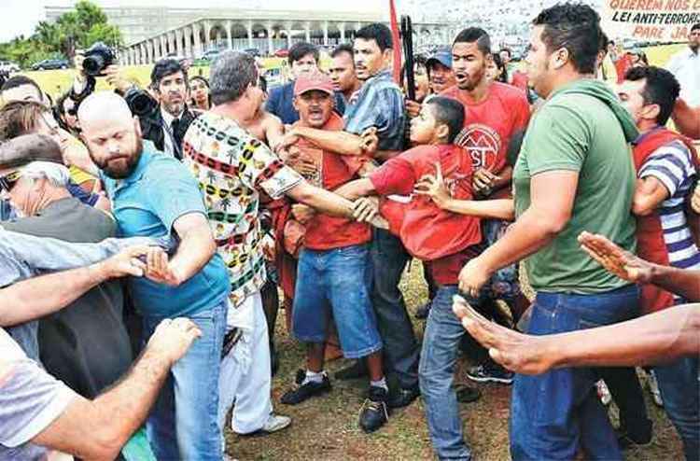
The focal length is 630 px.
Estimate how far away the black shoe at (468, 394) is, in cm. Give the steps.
Edges: (456, 393), (480, 393)
Actual size across the view ~ 16.1 cm
Size in pixels = 480 - 456 = 24 px
Distance = focal length * actual size / size in pixels = 630 * 16.1 / 24 = 422.6 cm
